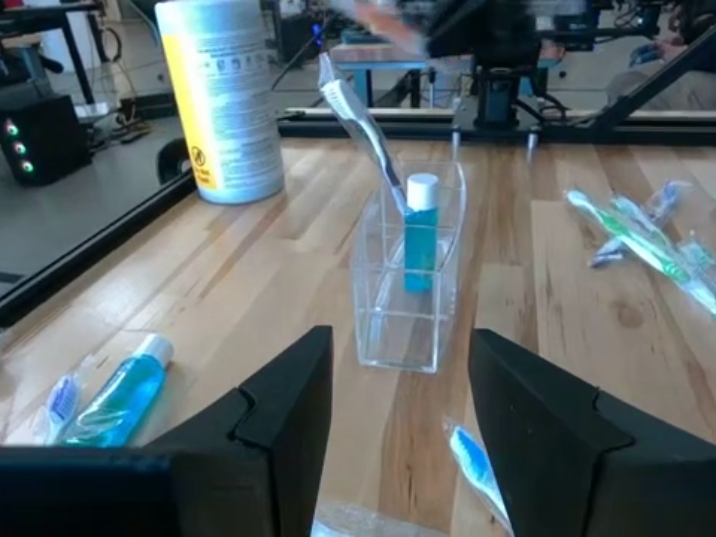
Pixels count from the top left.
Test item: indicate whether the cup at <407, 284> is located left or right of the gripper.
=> right
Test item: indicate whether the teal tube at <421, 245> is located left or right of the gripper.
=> right
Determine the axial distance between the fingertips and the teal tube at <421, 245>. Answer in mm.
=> about 260 mm
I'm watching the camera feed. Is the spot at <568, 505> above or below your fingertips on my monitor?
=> below
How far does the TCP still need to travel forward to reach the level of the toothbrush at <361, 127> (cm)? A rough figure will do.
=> about 24 cm
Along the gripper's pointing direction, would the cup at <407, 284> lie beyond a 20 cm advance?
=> yes
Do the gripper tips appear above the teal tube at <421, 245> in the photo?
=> no
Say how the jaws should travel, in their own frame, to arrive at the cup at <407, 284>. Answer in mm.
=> right: 30 mm, down: 87 mm, forward: 268 mm
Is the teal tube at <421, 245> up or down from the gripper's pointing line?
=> down
